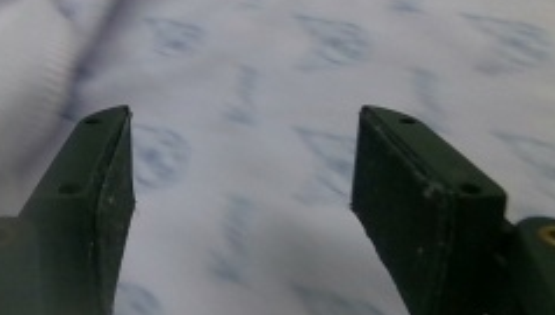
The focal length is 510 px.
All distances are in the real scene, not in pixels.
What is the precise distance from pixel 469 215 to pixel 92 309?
0.055 metres

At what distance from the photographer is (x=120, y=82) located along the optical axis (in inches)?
7.11

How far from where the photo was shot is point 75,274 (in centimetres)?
7.0

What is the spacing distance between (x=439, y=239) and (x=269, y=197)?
0.292ft

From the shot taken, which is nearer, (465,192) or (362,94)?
(465,192)

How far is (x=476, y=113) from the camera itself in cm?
17.4

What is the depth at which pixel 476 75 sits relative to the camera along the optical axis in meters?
0.182

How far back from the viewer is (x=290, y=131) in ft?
0.566

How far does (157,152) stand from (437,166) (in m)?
0.111

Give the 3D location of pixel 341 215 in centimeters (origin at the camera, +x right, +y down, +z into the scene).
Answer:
(1.8, 1.7, 15.8)

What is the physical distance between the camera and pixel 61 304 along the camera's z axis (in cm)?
7.1

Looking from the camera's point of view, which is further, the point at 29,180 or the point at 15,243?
the point at 29,180

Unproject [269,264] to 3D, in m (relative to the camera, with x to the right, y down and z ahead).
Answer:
(-0.003, 0.031, 0.152)

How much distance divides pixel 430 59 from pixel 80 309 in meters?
0.151

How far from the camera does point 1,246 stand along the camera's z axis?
0.203 ft

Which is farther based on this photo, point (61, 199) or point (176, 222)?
point (176, 222)

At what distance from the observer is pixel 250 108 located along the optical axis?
0.580 ft

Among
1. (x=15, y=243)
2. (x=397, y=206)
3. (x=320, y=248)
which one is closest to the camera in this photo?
(x=15, y=243)

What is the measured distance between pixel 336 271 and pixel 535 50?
10.7 cm

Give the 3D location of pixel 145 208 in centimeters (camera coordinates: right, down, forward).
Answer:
(-4.3, 1.7, 16.1)

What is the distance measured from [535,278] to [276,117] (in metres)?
0.116

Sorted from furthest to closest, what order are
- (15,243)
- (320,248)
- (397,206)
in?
1. (320,248)
2. (397,206)
3. (15,243)

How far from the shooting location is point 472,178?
0.079 metres
